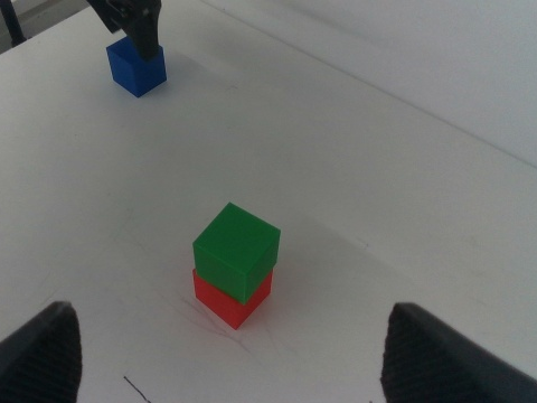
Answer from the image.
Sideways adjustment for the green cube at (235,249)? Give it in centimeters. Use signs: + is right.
+1.4
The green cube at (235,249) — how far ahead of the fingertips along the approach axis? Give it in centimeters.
24.6
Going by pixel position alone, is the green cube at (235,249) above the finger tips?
yes
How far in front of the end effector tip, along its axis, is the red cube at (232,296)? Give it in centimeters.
26.5
